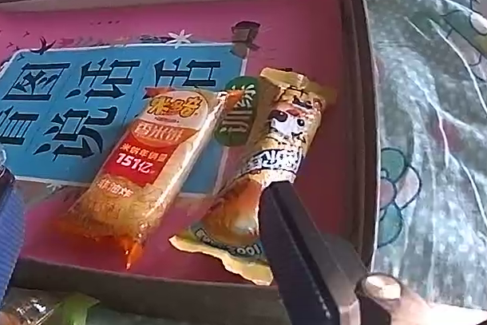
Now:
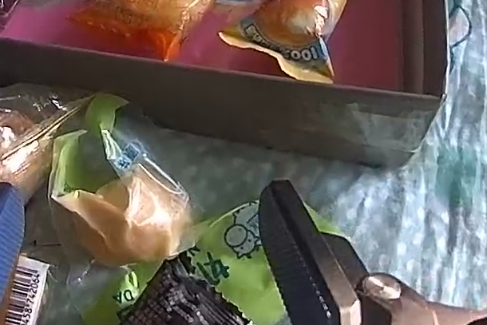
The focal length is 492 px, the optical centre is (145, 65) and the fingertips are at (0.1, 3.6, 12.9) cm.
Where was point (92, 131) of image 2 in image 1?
out of view
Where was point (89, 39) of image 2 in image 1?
[62, 246]
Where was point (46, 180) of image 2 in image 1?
out of view
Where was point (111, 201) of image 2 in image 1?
out of view
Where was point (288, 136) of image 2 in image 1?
[241, 318]
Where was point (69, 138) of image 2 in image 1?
out of view
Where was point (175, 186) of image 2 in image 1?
out of view
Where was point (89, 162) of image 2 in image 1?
out of view
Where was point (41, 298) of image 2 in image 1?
out of view
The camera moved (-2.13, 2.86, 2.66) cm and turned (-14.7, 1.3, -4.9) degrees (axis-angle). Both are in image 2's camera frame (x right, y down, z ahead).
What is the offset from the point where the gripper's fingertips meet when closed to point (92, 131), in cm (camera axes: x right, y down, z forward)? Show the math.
Match in image 1: out of view, so can't triangulate
Depth ≈ 14.6 cm
Right of the camera = (x - centre x) · depth / focal length = (92 - 145) · 14.6 / 492 = -1.6 cm
Down from the camera = (y - centre y) · depth / focal length = (131 - 65) · 14.6 / 492 = 2.0 cm
Offset = (right, down, depth) - fingertips = (-1.6, 2.0, 14.6) - (0.1, 3.6, 12.9) = (-1.7, -1.6, 1.7) cm
Would closing now pinch that exact spot? no
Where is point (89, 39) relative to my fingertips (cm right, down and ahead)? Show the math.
Match in image 1: (62, 246)
Lens distortion: too large to triangulate
Depth ≈ 19.2 cm
Right of the camera = (x - centre x) · depth / focal length = (89 - 145) · 19.2 / 492 = -2.2 cm
Down from the camera = (y - centre y) · depth / focal length = (39 - 65) · 19.2 / 492 = -1.0 cm
Offset = (right, down, depth) - fingertips = (-2.2, -1.0, 19.2) - (0.1, 3.6, 12.9) = (-2.3, -4.6, 6.3) cm
Would closing now pinch that exact spot? no
